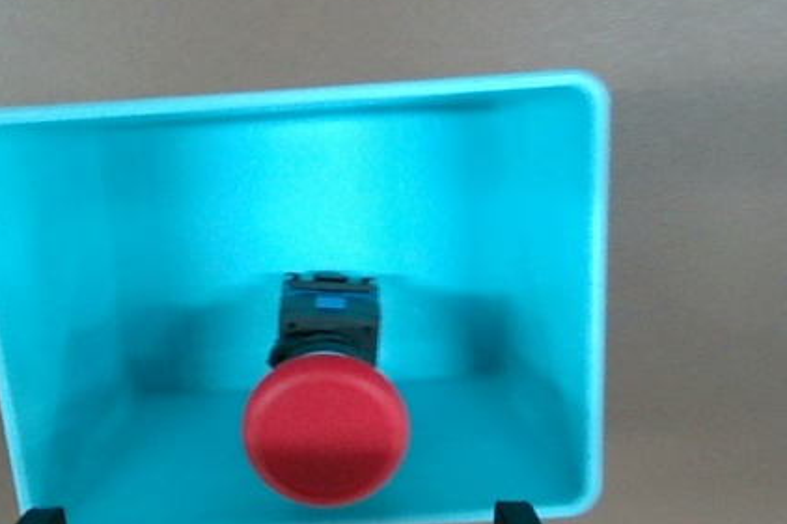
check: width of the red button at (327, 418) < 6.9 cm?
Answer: Yes.
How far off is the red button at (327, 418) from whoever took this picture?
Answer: 16.6 cm.
